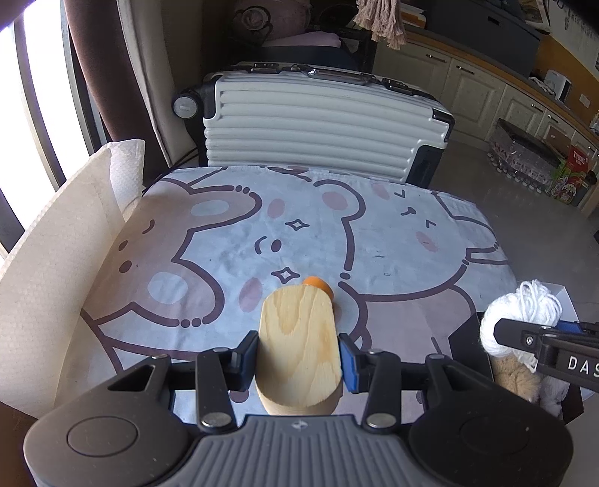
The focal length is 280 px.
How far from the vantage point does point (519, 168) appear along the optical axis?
1013 mm

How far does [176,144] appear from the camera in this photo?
49.5 cm

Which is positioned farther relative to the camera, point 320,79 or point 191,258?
point 320,79

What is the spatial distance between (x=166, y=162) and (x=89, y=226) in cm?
24.9

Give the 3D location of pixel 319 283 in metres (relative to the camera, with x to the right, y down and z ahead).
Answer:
(0.024, 0.011, 0.327)

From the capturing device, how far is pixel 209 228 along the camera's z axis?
425 mm

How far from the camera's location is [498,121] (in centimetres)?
103.3

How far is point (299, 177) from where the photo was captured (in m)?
0.509

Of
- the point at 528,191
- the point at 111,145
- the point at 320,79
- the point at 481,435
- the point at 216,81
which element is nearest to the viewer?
the point at 481,435

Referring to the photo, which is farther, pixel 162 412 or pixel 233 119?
pixel 233 119

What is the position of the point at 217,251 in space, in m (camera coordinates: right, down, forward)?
(-0.118, -0.034, 0.396)

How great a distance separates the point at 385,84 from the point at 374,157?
0.561ft

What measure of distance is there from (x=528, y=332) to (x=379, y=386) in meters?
0.132

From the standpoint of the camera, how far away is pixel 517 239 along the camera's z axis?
779 mm

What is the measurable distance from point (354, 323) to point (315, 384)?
0.761ft

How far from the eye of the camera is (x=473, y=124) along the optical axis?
1.111 meters

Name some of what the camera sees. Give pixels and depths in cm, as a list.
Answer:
- bear-print cloth (375, 239): 43.6 cm
- pale oval wooden block (300, 338): 13.6 cm

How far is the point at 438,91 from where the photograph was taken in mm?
1019
